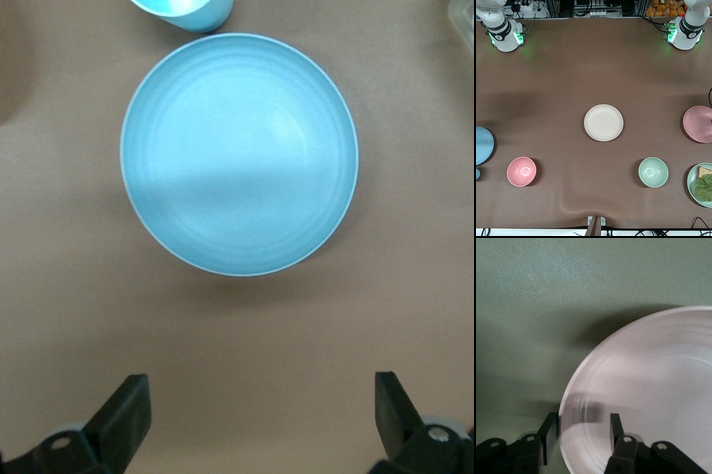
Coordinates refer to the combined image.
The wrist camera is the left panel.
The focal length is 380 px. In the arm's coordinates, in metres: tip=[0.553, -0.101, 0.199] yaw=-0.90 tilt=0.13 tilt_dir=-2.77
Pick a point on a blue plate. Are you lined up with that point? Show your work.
Blue plate: at (239, 152)
Going straight down, the gripper lands at: (282, 254)
Gap right in the picture ≈ -0.038 m
Gap up in the picture ≈ 0.091 m
Picture right, in the arm's axes = (cos(yaw), sin(yaw)) = (cos(-0.90), sin(-0.90)) = (0.622, -0.783)
Picture up, in the arm's axes = (-sin(yaw), cos(yaw)) = (0.783, 0.622)
Move = gap right * picture right + gap up * picture up = -0.038 * (0.622, -0.783) + 0.091 * (0.783, 0.622) = (0.048, 0.086) m
New position = tip + move = (0.553, -0.101) + (0.048, 0.086) = (0.601, -0.015) m
Distance to move = sqrt(0.048^2 + 0.086^2) = 0.098 m
Lined up (within 0.02 m)? 0.098 >= 0.02, so no
